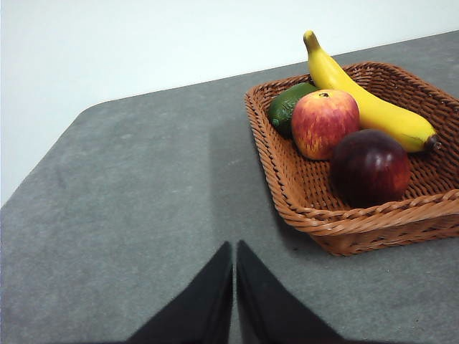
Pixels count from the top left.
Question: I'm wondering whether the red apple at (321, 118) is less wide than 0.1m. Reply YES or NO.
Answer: YES

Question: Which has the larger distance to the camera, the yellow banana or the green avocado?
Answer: I think the green avocado.

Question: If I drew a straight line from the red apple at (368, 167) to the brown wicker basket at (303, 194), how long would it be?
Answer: I'd say 0.075m.

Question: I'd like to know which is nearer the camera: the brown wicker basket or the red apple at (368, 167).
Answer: The red apple is the nearer one.

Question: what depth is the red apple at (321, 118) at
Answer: 0.316m, roughly.

